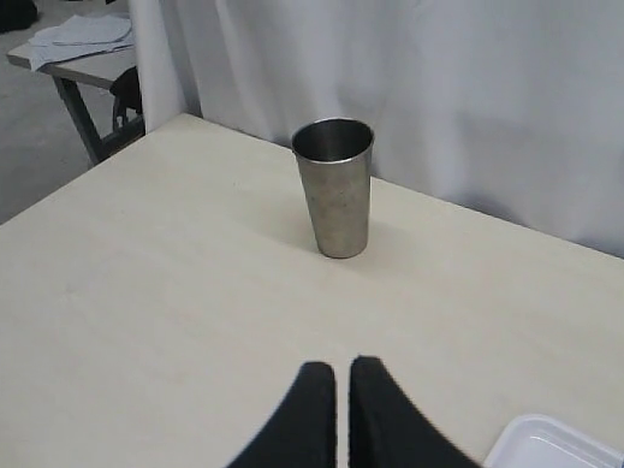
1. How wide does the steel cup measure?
about 0.074 meters
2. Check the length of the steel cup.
about 0.162 meters
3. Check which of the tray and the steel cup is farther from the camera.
the steel cup
